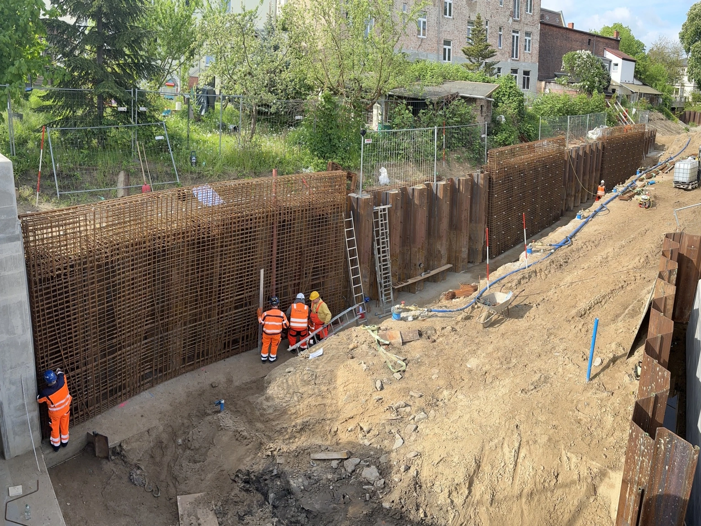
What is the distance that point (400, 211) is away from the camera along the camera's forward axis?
15.8 meters

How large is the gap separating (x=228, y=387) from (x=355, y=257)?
4.72 m

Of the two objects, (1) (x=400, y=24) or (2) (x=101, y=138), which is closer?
(2) (x=101, y=138)

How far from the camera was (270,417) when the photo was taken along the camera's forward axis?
1014 centimetres

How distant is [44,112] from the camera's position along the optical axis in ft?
54.6

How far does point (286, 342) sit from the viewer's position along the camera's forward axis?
13.6 m

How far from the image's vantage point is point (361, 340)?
37.6 ft

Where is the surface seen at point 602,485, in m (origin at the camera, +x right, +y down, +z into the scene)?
(3.18, 2.80, 7.84)

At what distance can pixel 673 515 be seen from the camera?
666 cm

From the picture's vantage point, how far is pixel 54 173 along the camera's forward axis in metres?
14.9

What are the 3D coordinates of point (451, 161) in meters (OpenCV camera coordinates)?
(4.07, -4.08, 25.02)

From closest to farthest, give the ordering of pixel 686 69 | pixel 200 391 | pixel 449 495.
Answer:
pixel 449 495
pixel 200 391
pixel 686 69

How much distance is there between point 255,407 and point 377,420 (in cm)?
232

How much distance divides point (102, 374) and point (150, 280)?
171cm

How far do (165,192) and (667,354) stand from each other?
8336 mm

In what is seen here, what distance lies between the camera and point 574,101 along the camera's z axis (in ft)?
125

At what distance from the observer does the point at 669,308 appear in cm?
984

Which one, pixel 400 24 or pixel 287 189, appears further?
pixel 400 24

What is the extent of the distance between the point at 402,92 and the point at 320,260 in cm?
1478

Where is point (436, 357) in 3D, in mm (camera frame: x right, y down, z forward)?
(1479, 1618, 10728)

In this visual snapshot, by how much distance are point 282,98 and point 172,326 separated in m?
14.1

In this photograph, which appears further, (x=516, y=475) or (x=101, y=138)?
(x=101, y=138)

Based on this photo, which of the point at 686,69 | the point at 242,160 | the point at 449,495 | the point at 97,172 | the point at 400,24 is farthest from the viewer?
the point at 686,69
